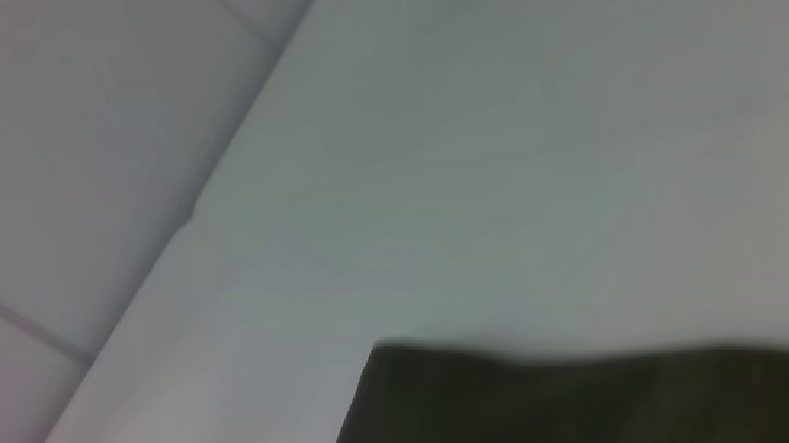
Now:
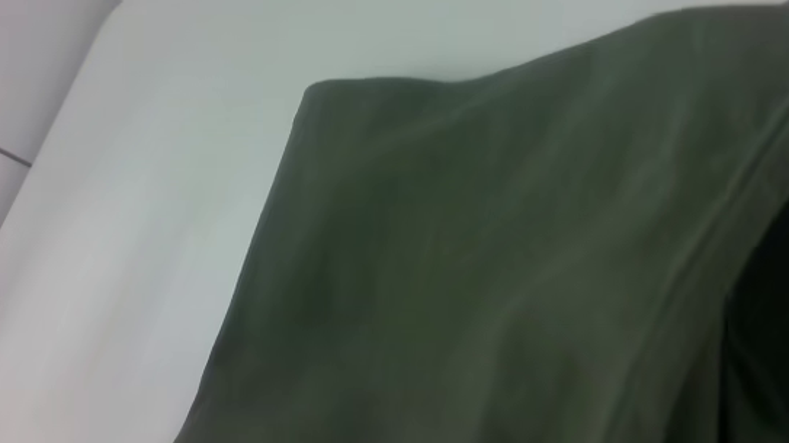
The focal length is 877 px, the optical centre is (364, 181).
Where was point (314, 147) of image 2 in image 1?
[380, 410]
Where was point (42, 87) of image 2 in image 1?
[112, 289]
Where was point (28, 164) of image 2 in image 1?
[90, 360]
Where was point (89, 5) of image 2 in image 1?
[165, 212]
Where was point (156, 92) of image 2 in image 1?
[223, 313]
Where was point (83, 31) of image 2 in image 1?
[157, 237]
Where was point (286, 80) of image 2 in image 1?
[354, 328]
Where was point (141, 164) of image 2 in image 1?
[202, 388]
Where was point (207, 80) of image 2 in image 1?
[274, 311]
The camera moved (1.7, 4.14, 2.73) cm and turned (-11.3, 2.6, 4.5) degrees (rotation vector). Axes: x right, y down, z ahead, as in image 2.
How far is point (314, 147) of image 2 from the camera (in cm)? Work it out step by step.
Same point in image 1: (380, 410)
Lens distortion: small
Corrected for the turn = (380, 410) rotated by (11.3, -2.6, -4.5) degrees = (351, 232)
Disparity in y = 232 - 147 = 85 px
Pixels from centre = 232 - 181 = 51 px
Depth = (focal length * move down - pixels from centre * move ahead) / disparity = (877 * 4.14 - 51 * 2.73) / 85 = (3630.78 - 139.23) / 85 = 3491.55 / 85 = 41.1 cm
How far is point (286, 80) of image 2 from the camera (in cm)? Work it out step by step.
Same point in image 1: (354, 328)
Lens distortion: small
Corrected for the turn = (354, 328) rotated by (11.3, -2.6, -4.5) degrees = (319, 156)
Disparity in y = 156 - 80 = 76 px
Pixels from centre = 156 - 181 = -25 px
Depth = (focal length * move down - pixels from centre * move ahead) / disparity = (877 * 4.14 - (-25) * 2.73) / 76 = (3630.78 - (-68.25)) / 76 = 3699.03 / 76 = 48.7 cm
